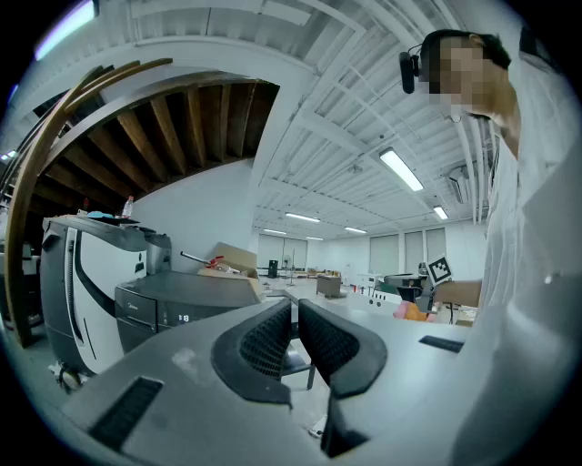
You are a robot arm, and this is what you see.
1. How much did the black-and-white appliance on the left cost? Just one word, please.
Unknown
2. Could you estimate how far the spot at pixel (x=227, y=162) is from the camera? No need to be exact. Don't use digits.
Six feet
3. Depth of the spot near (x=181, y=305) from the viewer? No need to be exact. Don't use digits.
One foot
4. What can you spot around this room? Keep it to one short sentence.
I can see a person in a headset, black gripper fingers, a black-and-white appliance, cardboard boxes, a wooden staircase and ceiling lights.
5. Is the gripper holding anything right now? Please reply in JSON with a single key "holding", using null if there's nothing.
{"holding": null}
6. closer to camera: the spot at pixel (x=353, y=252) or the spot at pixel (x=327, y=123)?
The spot at pixel (x=327, y=123)
